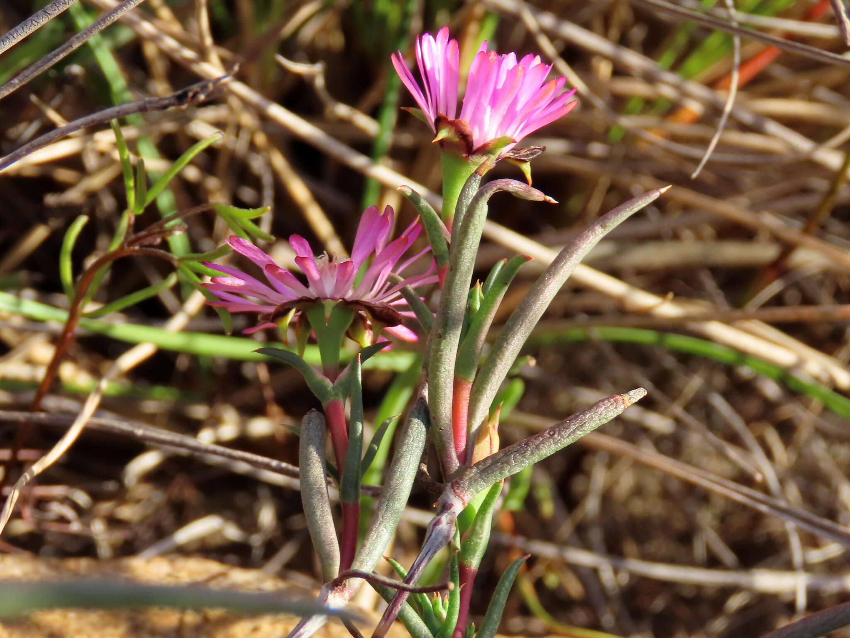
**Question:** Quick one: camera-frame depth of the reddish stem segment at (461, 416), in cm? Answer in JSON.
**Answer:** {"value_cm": 11.9}

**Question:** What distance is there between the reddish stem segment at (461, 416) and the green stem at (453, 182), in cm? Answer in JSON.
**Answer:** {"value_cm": 2.6}

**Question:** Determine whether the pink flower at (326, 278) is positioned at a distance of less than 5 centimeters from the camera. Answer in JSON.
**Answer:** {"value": false}

